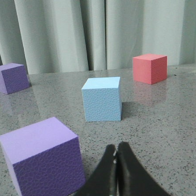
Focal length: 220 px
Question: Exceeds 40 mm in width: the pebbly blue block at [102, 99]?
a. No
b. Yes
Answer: b.

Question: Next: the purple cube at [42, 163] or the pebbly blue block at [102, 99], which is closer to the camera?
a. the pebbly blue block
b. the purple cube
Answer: b.

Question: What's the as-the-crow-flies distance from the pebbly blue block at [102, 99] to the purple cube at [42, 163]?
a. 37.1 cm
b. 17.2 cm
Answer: b.

